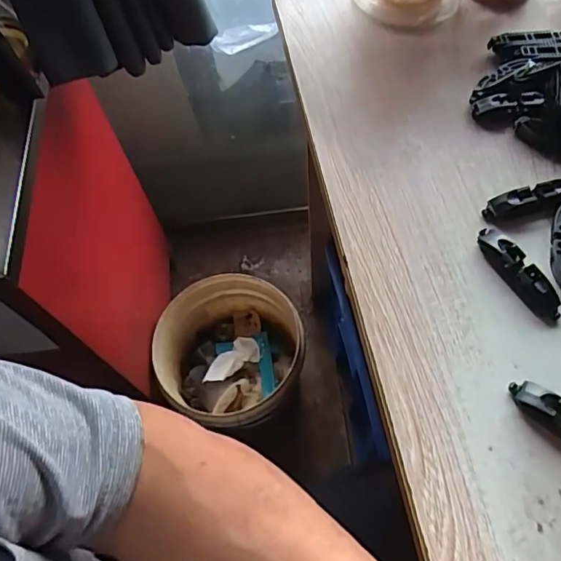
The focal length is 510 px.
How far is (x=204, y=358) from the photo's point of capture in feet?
3.500

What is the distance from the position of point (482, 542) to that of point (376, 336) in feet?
0.459

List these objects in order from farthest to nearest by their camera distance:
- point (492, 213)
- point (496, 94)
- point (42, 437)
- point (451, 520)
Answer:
1. point (496, 94)
2. point (492, 213)
3. point (451, 520)
4. point (42, 437)

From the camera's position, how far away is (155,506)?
0.296 m

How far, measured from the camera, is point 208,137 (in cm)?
120.2

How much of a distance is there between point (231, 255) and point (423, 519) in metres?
1.019

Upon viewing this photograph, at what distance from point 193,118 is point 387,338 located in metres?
0.889

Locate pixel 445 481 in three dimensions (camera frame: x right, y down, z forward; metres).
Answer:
(0.104, 0.125, 0.327)

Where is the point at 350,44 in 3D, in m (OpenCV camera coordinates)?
(0.073, -0.246, 0.508)

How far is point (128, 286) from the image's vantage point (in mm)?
927

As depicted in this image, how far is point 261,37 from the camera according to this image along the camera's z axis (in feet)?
3.258

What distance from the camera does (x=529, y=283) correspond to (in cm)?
36.8

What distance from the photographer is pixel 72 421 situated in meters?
0.290

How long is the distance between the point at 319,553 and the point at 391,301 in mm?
175

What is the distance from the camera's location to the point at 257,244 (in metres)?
1.285

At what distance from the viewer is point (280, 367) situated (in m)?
1.076

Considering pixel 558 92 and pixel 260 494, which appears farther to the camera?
pixel 558 92

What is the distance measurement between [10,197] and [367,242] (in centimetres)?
42.3

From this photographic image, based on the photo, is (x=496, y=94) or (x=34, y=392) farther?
(x=496, y=94)

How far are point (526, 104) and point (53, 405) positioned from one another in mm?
440

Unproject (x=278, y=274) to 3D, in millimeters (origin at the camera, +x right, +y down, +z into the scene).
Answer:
(-3, -18, 1248)

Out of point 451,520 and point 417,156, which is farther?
point 417,156

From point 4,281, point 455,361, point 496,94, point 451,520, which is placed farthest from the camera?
point 4,281
